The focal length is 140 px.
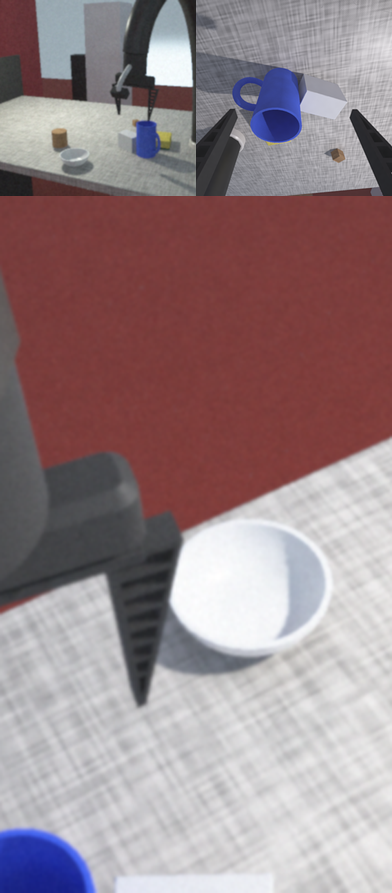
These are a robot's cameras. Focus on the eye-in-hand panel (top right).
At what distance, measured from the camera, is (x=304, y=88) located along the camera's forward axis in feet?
0.74

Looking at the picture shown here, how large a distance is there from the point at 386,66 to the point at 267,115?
8.98 inches

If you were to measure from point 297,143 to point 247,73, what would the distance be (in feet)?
0.76

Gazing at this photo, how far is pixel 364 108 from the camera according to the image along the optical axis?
1.017ft

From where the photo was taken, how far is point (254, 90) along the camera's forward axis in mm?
274

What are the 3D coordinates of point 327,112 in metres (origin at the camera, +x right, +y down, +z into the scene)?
(0.057, 0.024, 0.237)

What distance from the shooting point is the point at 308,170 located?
467mm

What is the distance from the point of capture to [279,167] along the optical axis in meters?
0.45

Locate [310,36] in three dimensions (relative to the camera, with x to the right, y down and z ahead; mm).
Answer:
(25, -96, 218)

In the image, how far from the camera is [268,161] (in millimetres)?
430

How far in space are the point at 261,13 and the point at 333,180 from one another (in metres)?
0.56

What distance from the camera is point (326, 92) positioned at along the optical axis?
0.23m

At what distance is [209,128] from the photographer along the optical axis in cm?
33.5

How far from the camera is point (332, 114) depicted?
240 mm

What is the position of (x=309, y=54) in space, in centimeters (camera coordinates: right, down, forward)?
(2.6, -7.3, 23.5)

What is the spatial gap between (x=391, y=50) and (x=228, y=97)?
0.31 meters

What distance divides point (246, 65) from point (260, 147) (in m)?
0.24
